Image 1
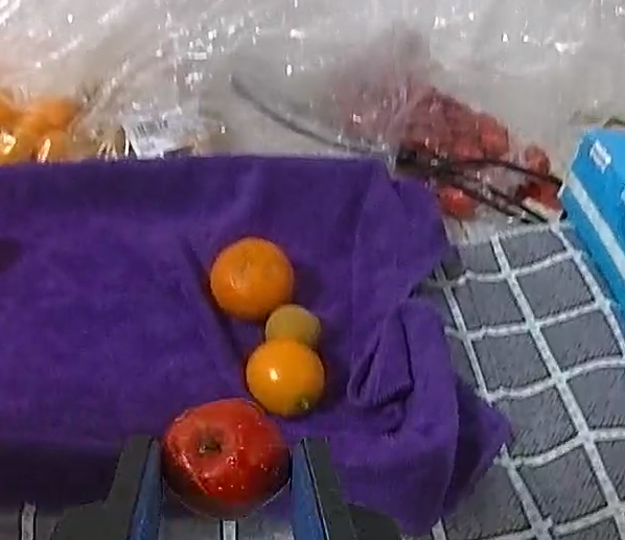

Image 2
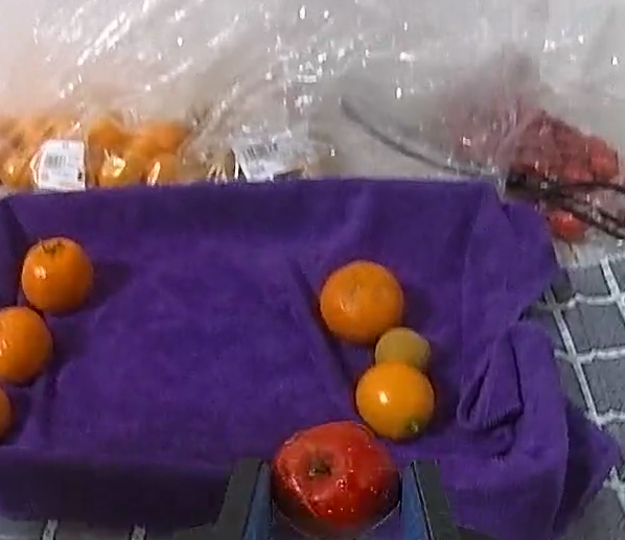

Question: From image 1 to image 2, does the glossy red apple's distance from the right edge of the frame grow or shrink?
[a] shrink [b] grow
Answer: a

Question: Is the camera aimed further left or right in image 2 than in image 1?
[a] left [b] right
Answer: a

